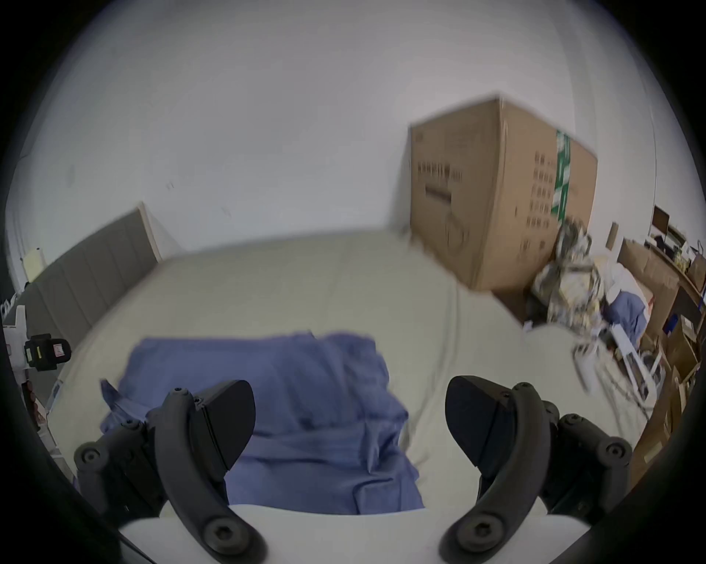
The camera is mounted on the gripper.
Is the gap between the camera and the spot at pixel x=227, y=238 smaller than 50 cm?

no

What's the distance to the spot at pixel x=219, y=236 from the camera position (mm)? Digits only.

958

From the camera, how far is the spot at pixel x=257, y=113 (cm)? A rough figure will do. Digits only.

66

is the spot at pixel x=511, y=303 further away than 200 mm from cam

yes

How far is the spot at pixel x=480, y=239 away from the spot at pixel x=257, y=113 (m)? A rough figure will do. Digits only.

1.00

